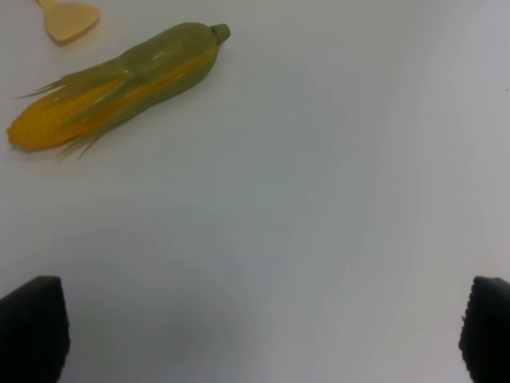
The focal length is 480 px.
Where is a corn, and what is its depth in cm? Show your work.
Position in the image: (111, 86)
Edge pixels: (12, 145), (228, 37)
Span in the image = sqrt((228 - 12)^2 + (145 - 37)^2) = 241 px
Physical span ≈ 20.7 cm
Depth = focal length * physical span / span in the image = 480 * 20.7 / 241 = 41.2 cm
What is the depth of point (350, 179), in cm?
40.3
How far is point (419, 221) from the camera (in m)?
0.386
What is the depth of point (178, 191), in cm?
39.6
